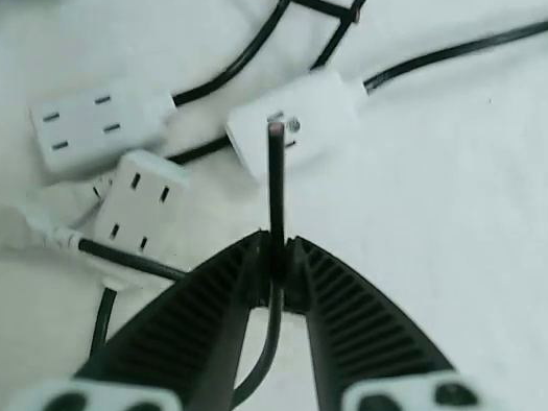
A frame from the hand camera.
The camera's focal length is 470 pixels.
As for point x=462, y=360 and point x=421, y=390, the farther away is point x=462, y=360.
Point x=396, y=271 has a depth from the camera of 202 mm.
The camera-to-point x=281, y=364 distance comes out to 207 mm.
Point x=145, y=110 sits 192 mm from the camera.
